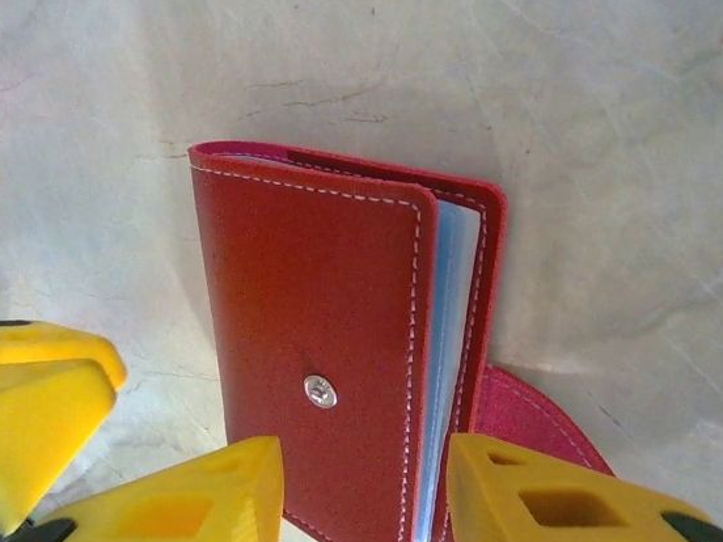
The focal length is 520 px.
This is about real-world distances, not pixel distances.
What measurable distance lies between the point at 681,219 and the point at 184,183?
5.27 inches

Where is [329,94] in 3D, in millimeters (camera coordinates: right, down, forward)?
(-7, -41, 119)

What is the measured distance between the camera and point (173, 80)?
148mm

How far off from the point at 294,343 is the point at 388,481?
3.9cm

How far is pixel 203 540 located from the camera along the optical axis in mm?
60

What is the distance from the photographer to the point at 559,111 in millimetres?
92

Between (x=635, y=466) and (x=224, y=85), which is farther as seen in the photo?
(x=224, y=85)

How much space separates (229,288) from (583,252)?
0.082m

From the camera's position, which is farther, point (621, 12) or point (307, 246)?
point (307, 246)

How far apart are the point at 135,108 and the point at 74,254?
0.299 ft

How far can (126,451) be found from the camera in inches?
10.14

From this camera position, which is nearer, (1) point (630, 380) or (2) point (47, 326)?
(1) point (630, 380)

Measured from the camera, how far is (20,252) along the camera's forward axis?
0.256m

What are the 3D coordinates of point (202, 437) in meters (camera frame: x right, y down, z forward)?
(-0.064, 0.068, 0.207)

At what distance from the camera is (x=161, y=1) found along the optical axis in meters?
0.141

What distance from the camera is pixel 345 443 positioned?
124mm

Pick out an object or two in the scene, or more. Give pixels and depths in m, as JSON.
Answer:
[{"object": "holder", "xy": [309, 307], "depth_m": 0.115}]

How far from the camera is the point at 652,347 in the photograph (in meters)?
0.095
